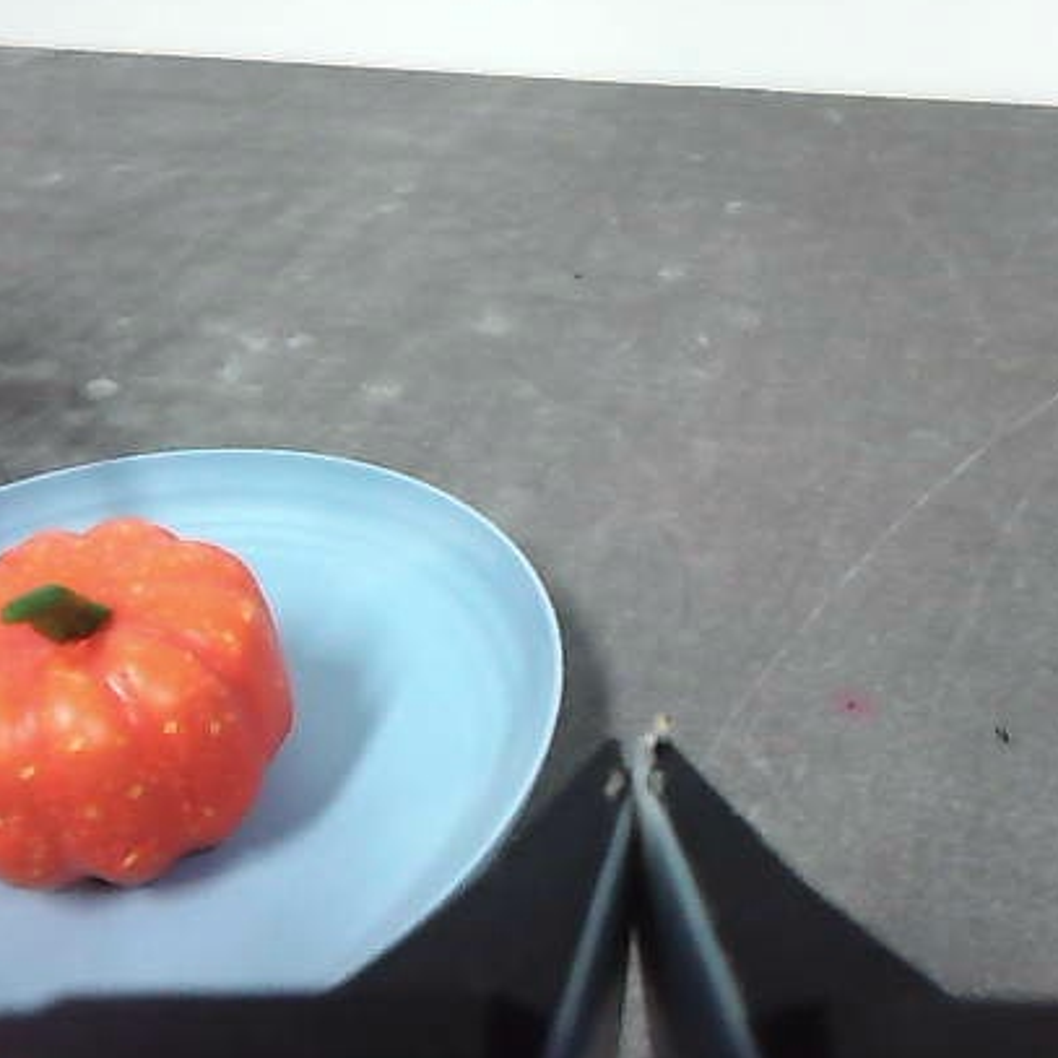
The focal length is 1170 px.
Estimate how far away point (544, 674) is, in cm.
28.3
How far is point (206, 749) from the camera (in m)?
0.23
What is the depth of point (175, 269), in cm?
51.0
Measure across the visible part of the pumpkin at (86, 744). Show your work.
True span ≈ 7.8 cm
Opposite edges: (48, 532), (112, 882)
Apparent span = √((112 − 48)² + (882 − 532)²) = 356 px
